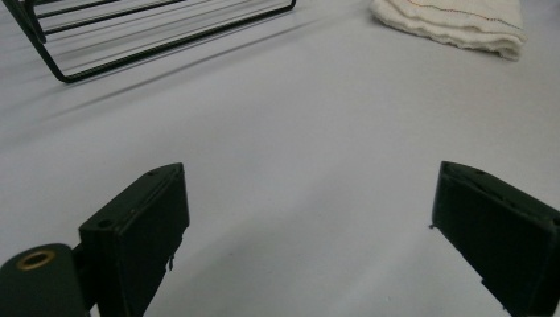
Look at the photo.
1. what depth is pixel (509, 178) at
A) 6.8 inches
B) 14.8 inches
A)
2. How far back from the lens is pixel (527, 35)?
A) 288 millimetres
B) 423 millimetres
A)
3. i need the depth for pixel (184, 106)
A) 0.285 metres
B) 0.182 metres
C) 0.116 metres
B)
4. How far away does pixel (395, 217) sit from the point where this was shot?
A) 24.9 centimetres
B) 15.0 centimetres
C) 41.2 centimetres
B)
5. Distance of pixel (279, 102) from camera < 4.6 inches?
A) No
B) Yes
A)
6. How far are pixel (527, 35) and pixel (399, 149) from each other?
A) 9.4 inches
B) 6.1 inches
A)
